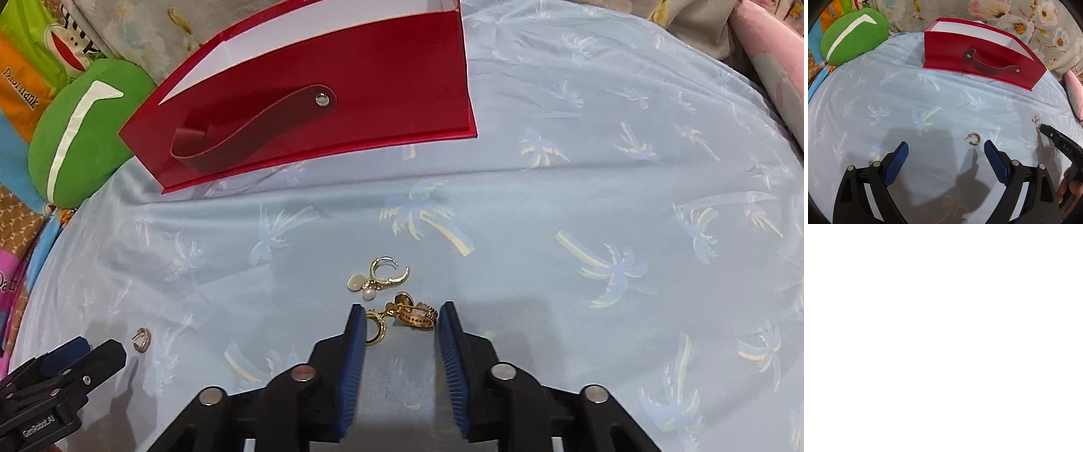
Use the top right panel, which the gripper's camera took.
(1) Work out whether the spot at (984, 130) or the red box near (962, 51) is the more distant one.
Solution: red box near (962, 51)
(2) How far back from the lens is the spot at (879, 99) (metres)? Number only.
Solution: 0.161
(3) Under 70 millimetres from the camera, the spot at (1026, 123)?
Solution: no
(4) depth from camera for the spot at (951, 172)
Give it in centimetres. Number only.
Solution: 10.9
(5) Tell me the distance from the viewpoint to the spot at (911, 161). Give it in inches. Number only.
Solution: 4.4
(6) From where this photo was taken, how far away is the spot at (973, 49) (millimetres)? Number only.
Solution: 180
